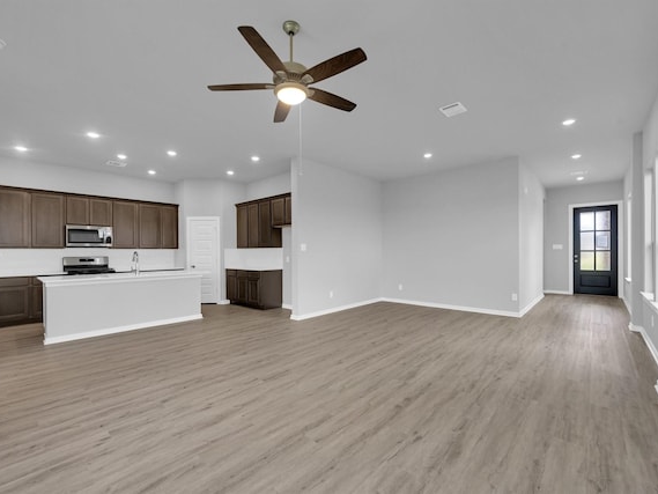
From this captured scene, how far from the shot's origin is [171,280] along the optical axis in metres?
5.35

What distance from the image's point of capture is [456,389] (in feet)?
9.24

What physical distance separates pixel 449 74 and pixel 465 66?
0.16 metres

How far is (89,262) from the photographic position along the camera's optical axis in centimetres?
615

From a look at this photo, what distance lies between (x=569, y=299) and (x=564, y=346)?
4511 mm

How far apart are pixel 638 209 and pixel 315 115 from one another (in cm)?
478

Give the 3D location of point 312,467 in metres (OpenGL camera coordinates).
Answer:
(-0.10, -1.27, -1.79)

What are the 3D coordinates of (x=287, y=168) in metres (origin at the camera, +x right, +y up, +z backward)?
(-0.87, 1.62, -6.38)

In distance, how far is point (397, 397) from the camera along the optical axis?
105 inches

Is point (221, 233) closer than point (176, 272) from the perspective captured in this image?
No

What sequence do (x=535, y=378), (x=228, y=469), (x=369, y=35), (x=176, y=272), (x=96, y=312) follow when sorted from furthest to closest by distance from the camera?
1. (x=176, y=272)
2. (x=96, y=312)
3. (x=535, y=378)
4. (x=369, y=35)
5. (x=228, y=469)

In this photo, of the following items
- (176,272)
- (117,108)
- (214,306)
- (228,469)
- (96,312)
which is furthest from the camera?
(214,306)

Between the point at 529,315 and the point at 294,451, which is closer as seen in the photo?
the point at 294,451

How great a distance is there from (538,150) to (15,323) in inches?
367

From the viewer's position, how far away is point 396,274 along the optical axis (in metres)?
7.27

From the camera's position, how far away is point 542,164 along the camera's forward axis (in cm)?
620

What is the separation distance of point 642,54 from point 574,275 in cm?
716

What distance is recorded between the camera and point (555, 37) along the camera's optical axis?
97.7 inches

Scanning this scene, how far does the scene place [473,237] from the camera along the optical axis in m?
6.12

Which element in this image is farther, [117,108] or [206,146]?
[206,146]

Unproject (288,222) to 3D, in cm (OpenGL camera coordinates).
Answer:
(-81, 48, -616)

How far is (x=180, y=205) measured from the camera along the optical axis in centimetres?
728

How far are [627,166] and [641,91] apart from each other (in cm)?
395
